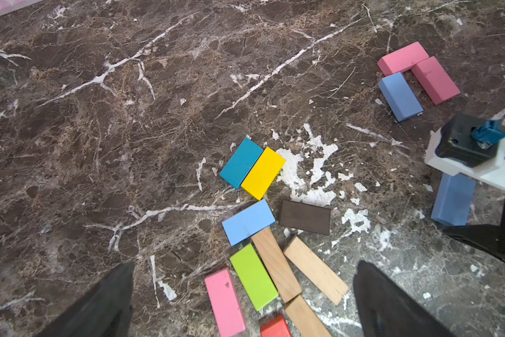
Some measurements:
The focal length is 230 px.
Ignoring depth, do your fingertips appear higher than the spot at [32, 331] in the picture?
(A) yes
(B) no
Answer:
(A) yes
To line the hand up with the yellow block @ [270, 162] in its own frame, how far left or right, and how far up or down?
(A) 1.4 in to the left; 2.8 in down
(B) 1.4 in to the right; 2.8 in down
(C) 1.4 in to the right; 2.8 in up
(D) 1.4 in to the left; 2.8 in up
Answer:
(B) 1.4 in to the right; 2.8 in down
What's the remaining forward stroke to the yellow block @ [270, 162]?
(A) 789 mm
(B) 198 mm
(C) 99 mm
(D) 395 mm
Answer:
(B) 198 mm
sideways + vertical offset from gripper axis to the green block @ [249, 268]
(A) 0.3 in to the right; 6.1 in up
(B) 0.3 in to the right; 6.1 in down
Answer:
(B) 0.3 in to the right; 6.1 in down
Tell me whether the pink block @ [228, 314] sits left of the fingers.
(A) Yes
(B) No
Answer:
(A) Yes
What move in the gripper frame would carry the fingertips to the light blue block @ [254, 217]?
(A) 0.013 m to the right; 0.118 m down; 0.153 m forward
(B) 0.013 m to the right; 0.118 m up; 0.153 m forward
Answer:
(A) 0.013 m to the right; 0.118 m down; 0.153 m forward
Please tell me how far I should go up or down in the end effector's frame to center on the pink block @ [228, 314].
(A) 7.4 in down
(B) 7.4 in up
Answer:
(A) 7.4 in down
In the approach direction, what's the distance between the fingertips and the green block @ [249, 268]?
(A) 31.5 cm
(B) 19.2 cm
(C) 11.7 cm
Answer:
(C) 11.7 cm
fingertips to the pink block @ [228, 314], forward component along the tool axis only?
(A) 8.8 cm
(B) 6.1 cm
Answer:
(A) 8.8 cm
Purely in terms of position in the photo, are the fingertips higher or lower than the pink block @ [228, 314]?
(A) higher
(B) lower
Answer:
(A) higher
